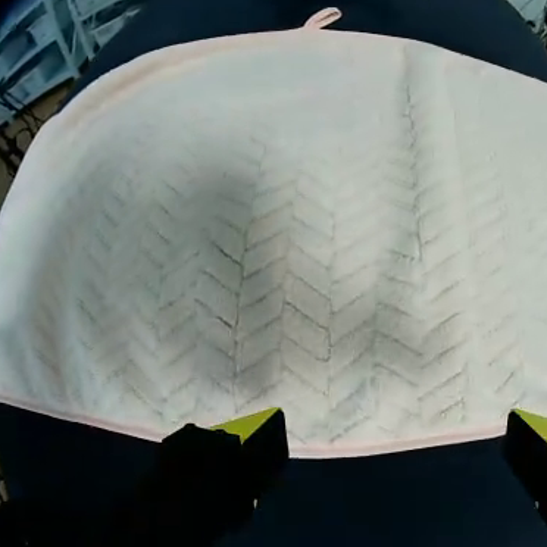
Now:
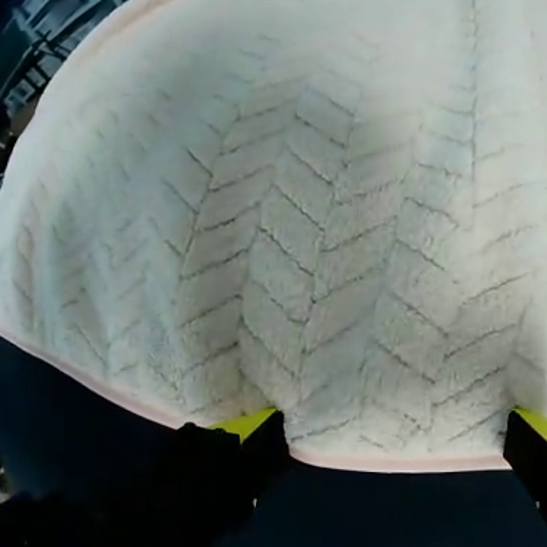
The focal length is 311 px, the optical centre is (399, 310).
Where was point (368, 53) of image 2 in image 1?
[336, 156]
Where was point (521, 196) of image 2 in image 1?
[454, 261]
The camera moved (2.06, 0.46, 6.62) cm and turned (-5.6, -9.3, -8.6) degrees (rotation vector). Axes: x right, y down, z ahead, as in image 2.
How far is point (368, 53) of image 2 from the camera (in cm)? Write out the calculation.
In image 1: (336, 156)
Lens distortion: too large to triangulate
Estimated depth: about 11.9 cm
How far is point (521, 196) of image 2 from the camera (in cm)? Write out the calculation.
In image 1: (454, 261)
Lens distortion: too large to triangulate
Estimated depth: about 11.0 cm
